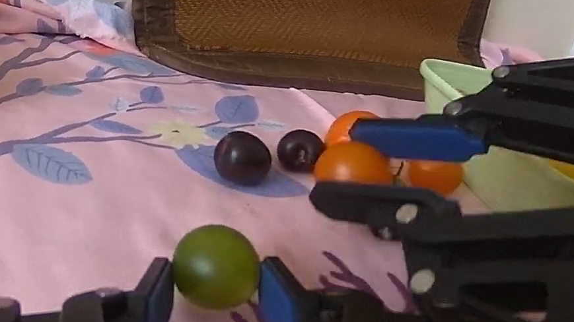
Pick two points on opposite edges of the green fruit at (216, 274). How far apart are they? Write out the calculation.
Real size: about 2.8 cm
Opposite edges: (216, 225), (216, 309)
Apparent size = 309 - 225 = 84 px
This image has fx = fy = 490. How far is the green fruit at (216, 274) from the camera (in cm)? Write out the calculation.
Depth = focal length * real size / apparent size = 490 * 2.8 / 84 = 16.3 cm
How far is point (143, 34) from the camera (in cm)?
40.6
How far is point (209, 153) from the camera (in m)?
0.268
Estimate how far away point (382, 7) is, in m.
0.461
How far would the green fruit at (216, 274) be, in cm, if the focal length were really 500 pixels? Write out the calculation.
Depth = focal length * real size / apparent size = 500 * 2.8 / 84 = 16.7 cm
